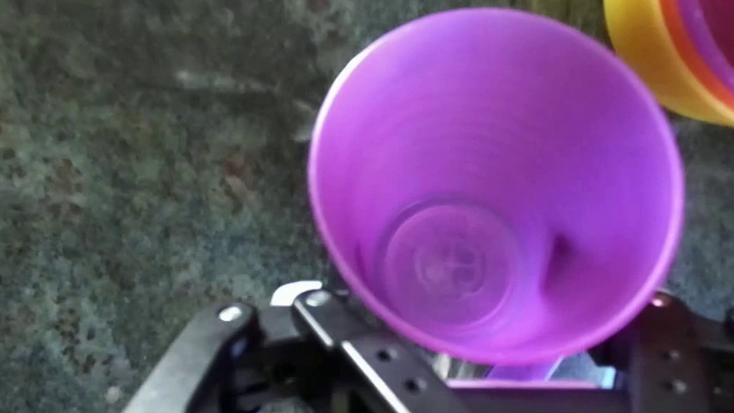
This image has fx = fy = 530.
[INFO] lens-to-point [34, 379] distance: 20 cm.
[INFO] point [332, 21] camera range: 20 cm.
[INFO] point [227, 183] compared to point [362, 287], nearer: Point [362, 287].
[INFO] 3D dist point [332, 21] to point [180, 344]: 14 cm.
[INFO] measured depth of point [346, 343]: 10 cm.
